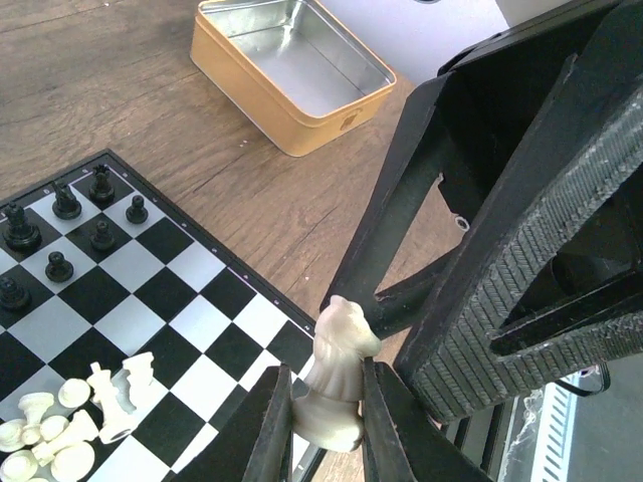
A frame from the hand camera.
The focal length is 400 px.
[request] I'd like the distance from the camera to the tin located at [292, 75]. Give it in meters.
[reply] That's 0.502 m.
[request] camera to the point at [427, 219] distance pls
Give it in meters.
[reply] Around 0.468 m.
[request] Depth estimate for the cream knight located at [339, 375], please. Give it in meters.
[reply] Estimated at 0.089 m.
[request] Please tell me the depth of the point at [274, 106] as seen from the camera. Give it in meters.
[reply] 0.400 m, roughly.
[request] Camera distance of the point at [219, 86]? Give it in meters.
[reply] Maybe 0.435 m.
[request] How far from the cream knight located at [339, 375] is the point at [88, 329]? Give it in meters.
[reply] Looks like 0.224 m.
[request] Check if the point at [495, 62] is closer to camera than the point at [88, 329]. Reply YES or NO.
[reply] YES.
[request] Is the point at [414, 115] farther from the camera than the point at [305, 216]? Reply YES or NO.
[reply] NO.
